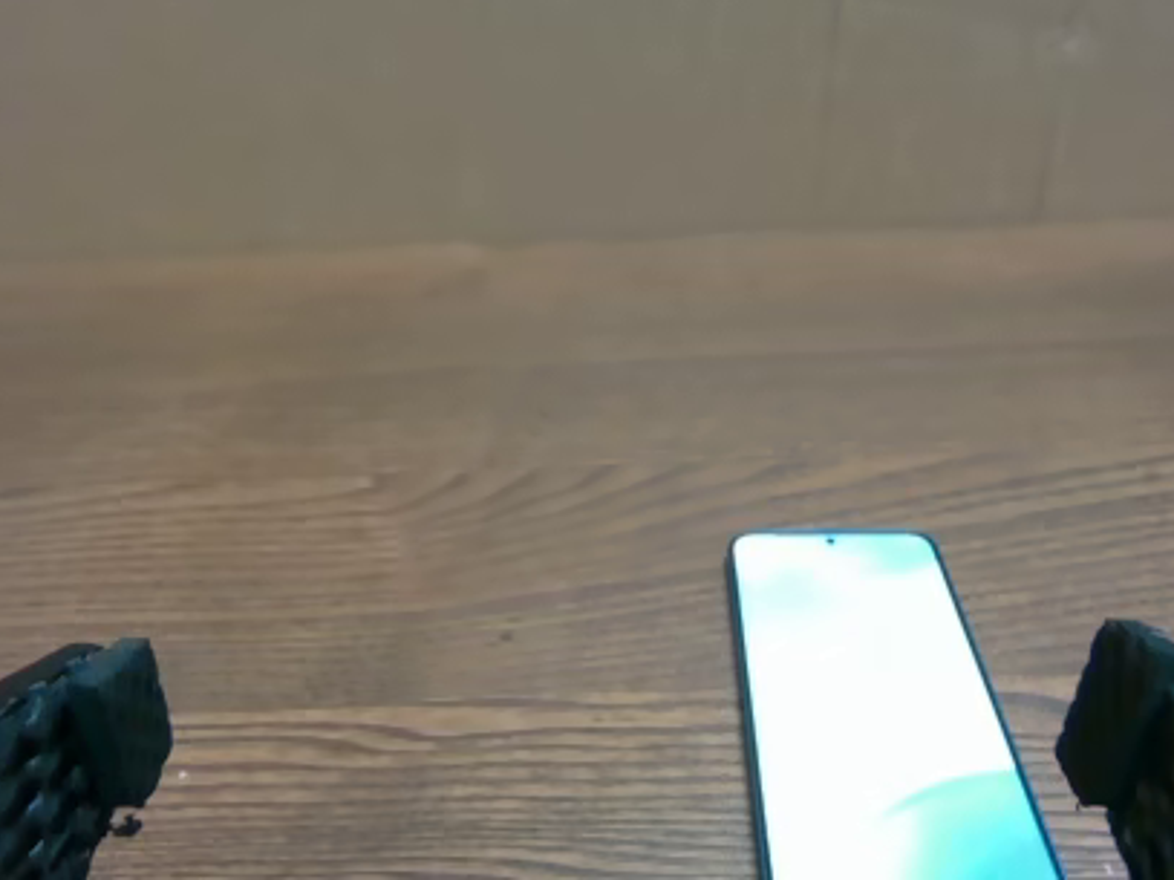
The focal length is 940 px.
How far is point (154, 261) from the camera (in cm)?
61.5
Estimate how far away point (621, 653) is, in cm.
31.5
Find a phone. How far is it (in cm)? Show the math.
Position in the image: (886, 777)
Edges: (746, 723), (993, 696)
Size in the image = sqrt((993 - 746)^2 + (723 - 696)^2) = 248 px
True size ≈ 7.8 cm
Depth = focal length * true size / size in the image = 940 * 7.8 / 248 = 29.6 cm
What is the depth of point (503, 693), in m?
0.30
